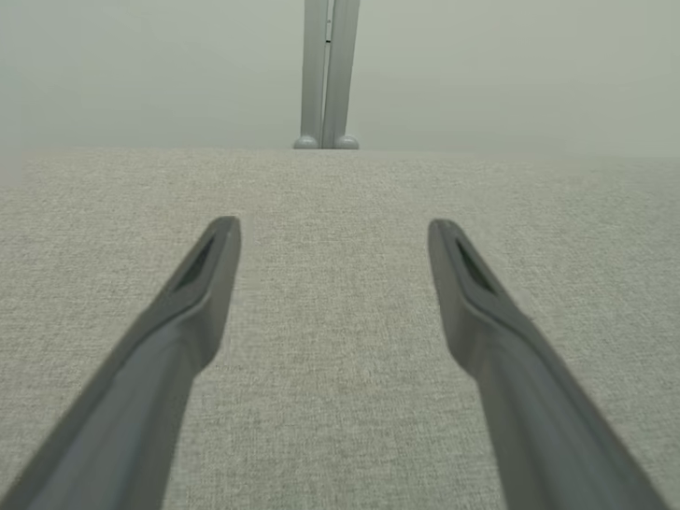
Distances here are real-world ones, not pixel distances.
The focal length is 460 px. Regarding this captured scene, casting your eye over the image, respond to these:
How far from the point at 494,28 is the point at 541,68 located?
11.4cm

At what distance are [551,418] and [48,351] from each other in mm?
220

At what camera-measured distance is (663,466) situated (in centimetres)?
19.6

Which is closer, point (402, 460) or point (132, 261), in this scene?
point (402, 460)

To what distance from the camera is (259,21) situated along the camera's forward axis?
1.996 feet

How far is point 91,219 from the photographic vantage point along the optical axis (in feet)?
0.953

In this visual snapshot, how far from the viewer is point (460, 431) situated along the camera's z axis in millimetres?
199

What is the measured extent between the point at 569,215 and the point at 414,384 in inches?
8.16

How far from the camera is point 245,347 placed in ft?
0.724

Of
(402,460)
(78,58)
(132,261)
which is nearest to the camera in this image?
(402,460)

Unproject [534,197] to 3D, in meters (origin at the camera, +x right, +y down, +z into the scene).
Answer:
(0.153, -0.046, 0.361)

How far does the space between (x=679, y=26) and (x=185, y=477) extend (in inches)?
36.65

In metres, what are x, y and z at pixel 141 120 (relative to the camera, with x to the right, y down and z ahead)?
(-0.308, -0.208, 0.674)

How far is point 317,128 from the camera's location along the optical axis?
0.728m

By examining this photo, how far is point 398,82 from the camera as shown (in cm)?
69.8

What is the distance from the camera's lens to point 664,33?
28.00 inches

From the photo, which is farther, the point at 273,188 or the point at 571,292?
the point at 273,188
